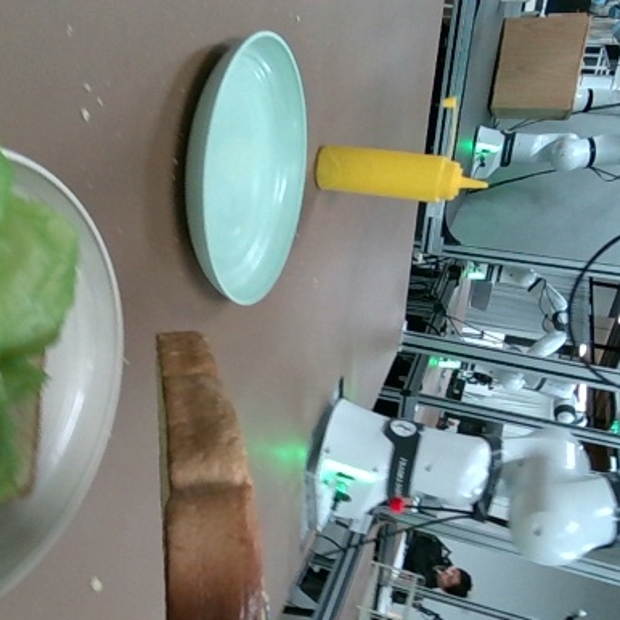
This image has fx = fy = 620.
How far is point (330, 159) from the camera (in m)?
0.705
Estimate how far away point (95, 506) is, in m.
0.415
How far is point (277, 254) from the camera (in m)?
0.589
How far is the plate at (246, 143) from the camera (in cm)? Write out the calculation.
Actual span ≈ 19.9 cm
Edge pixels: (238, 302), (253, 36)
Span in pixels = sqrt((253 - 238)^2 + (302 - 36)^2) = 266 px
Distance = focal length * actual span / span in pixels = 620 * 19.9 / 266 = 46.4 cm
